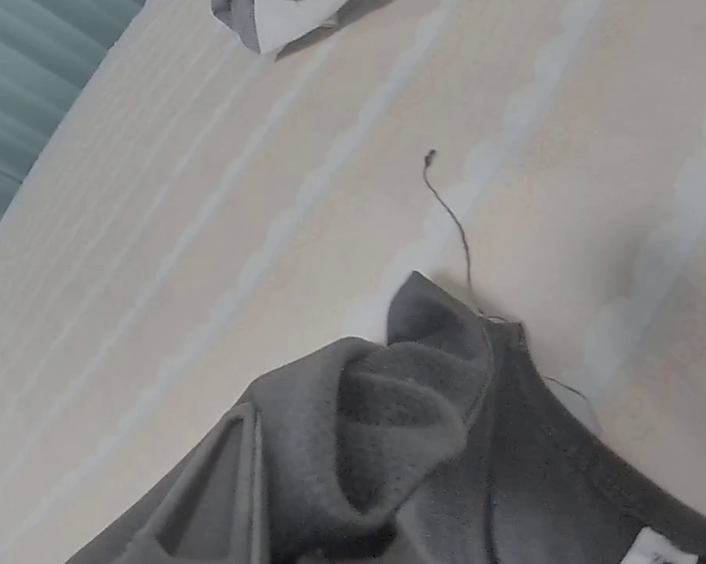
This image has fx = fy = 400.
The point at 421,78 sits 7.7 in from the camera.
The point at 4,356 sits 17.5 in from the camera.
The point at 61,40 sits 36.1 in from the camera.
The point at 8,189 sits 42.9 in from the camera.
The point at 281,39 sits 10.1 in from the camera.
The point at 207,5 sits 17.8 in from the camera.
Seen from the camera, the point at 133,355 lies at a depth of 10.2 in.
